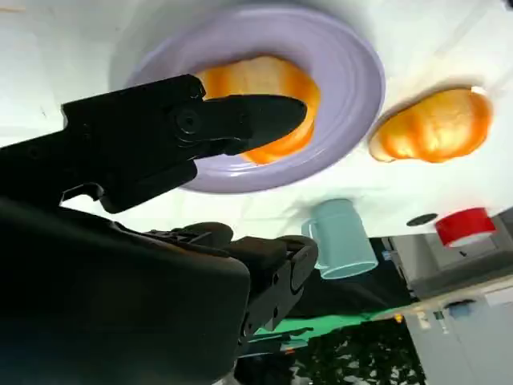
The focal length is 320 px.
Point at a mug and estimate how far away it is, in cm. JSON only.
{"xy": [335, 226], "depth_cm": 42.4}
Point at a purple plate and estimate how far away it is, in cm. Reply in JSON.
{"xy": [303, 36], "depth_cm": 19.1}
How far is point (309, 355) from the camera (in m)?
3.815
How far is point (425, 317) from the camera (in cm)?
215.3
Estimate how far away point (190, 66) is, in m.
0.199
